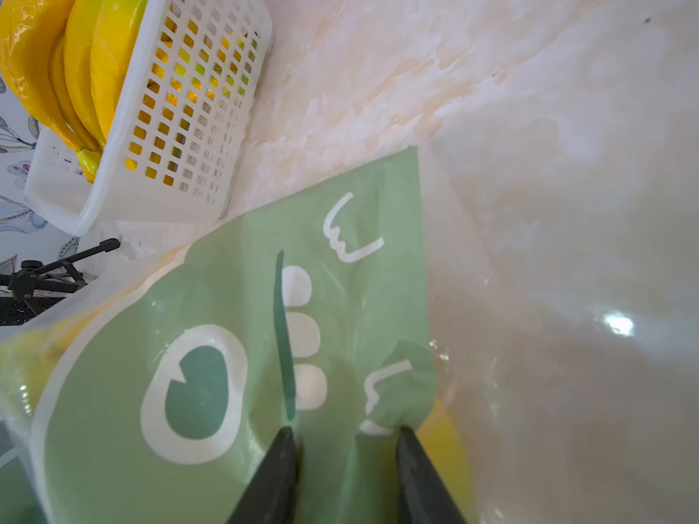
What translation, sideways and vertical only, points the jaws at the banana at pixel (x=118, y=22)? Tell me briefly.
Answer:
About 160mm left and 133mm up.
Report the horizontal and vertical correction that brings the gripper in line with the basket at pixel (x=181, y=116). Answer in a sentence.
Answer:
Jog 127mm left and 78mm up.
